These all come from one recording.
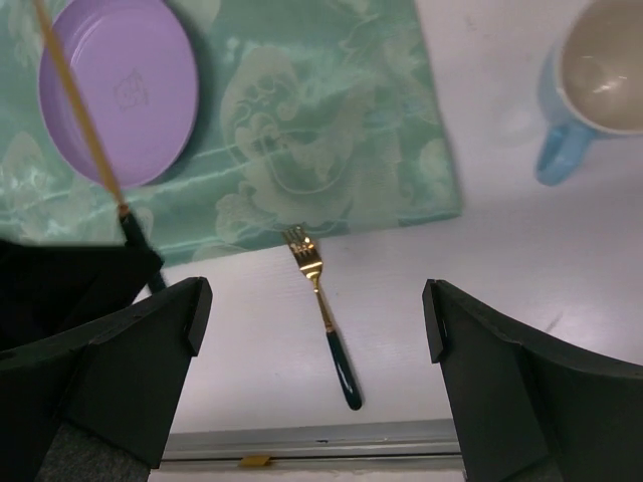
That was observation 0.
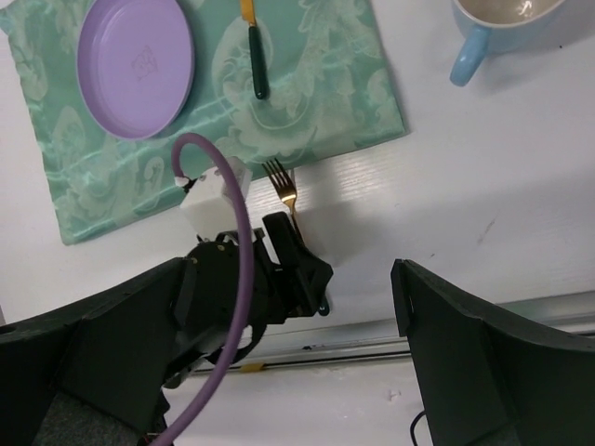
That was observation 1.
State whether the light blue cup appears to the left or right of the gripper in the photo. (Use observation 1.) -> right
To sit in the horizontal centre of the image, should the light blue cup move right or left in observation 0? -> left
